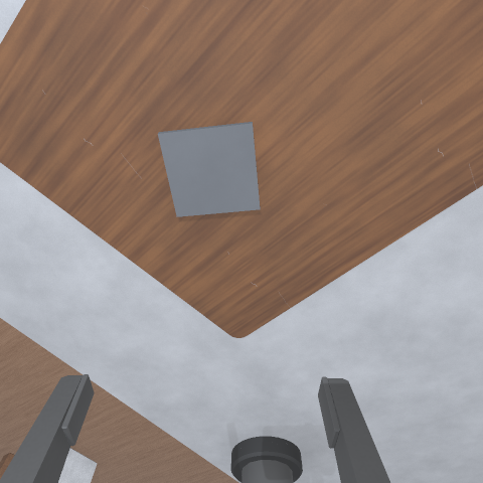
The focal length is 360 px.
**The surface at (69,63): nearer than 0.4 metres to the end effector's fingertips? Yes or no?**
Yes

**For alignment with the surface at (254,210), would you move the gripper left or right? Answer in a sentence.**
It's right for the surface at (254,210).

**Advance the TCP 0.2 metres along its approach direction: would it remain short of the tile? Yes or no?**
No

